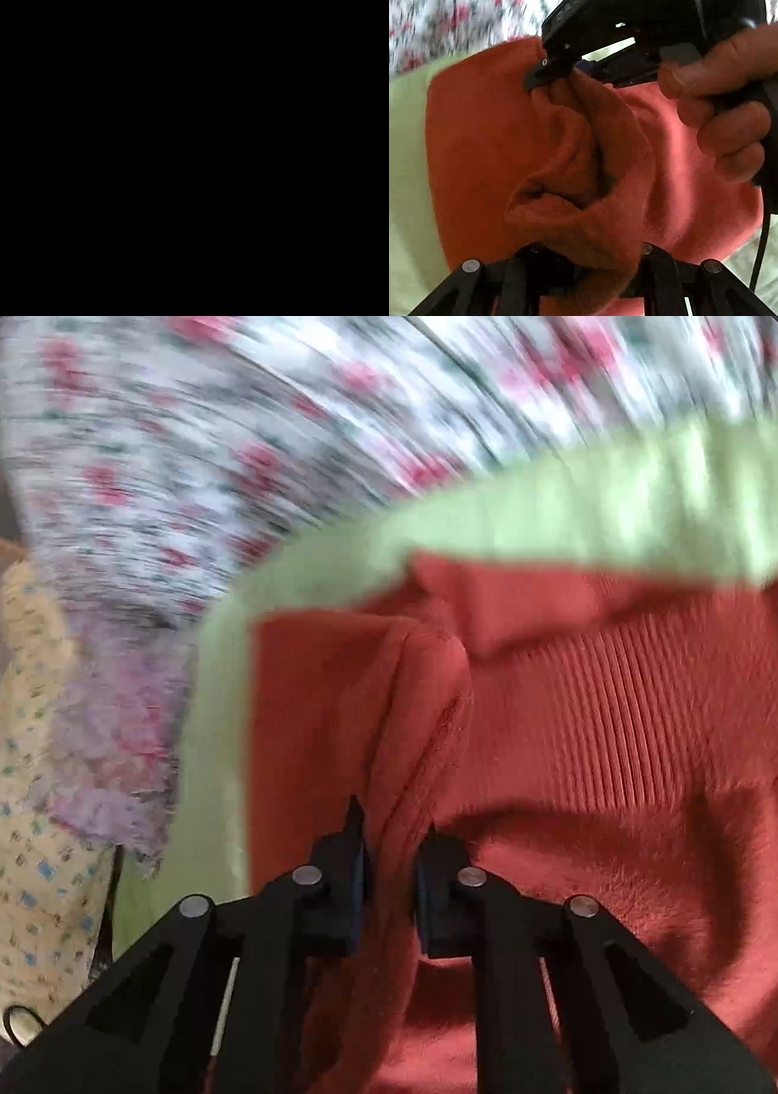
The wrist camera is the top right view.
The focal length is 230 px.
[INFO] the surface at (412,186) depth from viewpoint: 208 millimeters
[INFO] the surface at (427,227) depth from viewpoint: 188 millimeters
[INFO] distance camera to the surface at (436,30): 252 millimeters
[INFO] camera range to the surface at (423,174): 219 millimeters
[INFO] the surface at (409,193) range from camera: 202 millimeters
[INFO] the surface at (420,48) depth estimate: 263 millimeters
